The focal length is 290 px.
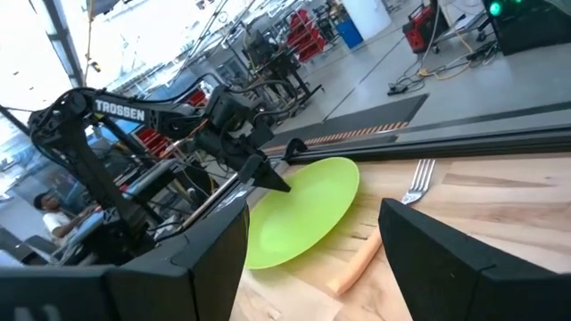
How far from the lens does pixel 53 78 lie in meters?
3.894

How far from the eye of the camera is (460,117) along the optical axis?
6.941 feet

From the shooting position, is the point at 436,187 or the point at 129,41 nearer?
the point at 436,187

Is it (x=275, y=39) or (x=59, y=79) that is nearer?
(x=59, y=79)

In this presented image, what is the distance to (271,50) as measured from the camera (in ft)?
15.906

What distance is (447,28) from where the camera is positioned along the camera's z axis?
3445mm

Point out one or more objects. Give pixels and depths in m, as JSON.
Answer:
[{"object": "plate", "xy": [303, 214], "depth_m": 0.488}]

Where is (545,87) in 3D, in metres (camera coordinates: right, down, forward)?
(1.605, -0.479, 1.799)

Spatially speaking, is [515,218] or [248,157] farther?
[248,157]

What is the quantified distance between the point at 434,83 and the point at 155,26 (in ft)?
13.717

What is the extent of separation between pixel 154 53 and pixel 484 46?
4537 mm

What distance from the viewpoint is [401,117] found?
2722mm

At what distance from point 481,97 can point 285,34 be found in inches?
138.58

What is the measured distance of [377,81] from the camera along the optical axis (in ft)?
13.088

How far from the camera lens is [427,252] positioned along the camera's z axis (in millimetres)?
77

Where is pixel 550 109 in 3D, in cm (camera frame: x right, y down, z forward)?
(148.7, -31.3, 163.3)

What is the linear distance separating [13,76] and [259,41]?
338.7 centimetres

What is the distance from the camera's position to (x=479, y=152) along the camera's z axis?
0.342m
